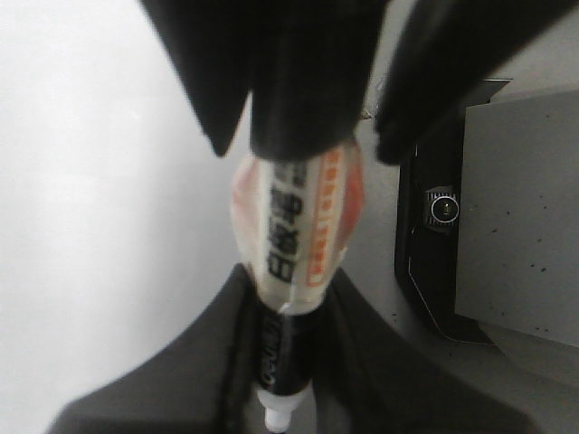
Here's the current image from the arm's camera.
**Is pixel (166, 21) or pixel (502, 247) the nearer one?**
Pixel (166, 21)

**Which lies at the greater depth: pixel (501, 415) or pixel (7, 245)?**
Pixel (7, 245)

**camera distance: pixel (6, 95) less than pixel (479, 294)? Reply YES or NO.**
YES

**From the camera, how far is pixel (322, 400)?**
96 millimeters

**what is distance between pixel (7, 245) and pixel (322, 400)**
206 millimeters

